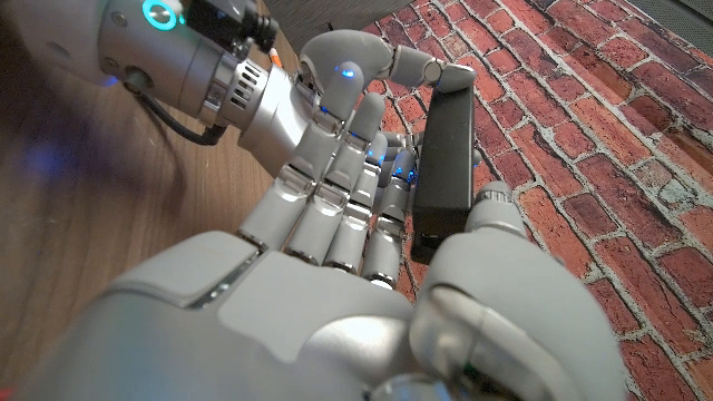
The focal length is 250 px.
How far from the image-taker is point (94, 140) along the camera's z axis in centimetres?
16.7

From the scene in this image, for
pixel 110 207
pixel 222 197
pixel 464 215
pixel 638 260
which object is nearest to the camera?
pixel 464 215

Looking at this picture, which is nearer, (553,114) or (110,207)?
(110,207)

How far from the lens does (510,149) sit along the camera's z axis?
58.7 centimetres

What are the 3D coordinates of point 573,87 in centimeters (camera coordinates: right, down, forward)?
(50.4, -26.8, 59.0)

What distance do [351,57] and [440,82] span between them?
0.067 metres

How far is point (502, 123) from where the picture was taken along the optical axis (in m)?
0.616

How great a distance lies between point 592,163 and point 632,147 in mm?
75

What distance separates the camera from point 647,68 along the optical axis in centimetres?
53.7

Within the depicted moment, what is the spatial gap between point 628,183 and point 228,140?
71.1 cm

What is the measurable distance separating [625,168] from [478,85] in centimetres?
36.5

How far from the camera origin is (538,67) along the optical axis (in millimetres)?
637

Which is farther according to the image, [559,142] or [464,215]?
[559,142]

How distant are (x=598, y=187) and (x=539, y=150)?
127 millimetres

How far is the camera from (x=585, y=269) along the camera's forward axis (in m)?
0.464

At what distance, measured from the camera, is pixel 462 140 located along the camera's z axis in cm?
15.4

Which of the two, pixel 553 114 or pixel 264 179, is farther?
pixel 553 114

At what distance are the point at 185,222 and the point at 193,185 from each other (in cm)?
3.9

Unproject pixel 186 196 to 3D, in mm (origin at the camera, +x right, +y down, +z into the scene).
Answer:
(-153, -11, 218)

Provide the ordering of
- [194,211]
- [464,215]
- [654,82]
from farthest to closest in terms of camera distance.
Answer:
[654,82] > [194,211] > [464,215]

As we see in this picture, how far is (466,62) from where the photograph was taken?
0.719 m

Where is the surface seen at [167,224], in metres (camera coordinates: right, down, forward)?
(-0.150, 0.011, 0.192)

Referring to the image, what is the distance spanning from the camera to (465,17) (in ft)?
2.561
